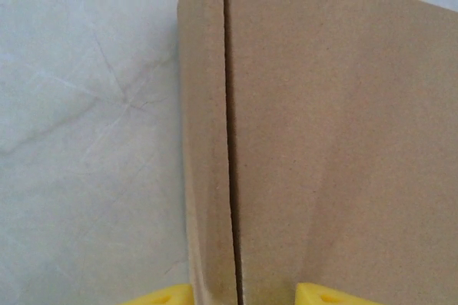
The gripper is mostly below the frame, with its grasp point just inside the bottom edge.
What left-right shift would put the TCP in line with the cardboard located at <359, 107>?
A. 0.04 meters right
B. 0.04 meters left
A
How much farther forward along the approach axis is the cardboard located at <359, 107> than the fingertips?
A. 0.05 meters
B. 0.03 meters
A
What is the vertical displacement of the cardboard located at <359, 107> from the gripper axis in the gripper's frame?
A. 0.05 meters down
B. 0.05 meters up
B
